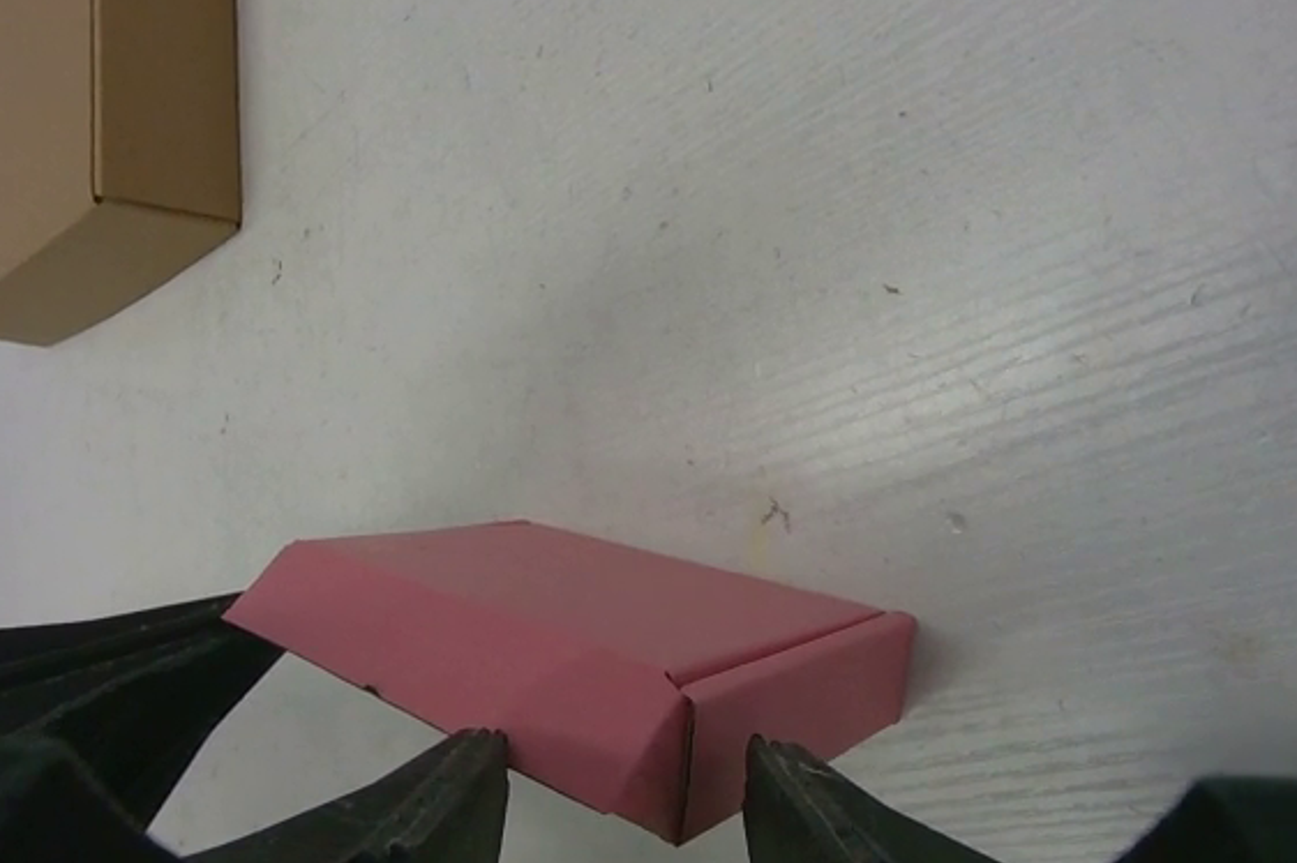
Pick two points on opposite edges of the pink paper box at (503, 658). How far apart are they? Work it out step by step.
Actual span ≈ 13.8 cm
Opposite edges: (243, 595), (853, 744)
Span in the image = √((853 − 243)² + (744 − 595)²) = 628 px
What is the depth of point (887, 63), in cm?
20.6
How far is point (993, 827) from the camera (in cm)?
18.4
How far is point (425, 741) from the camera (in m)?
0.307
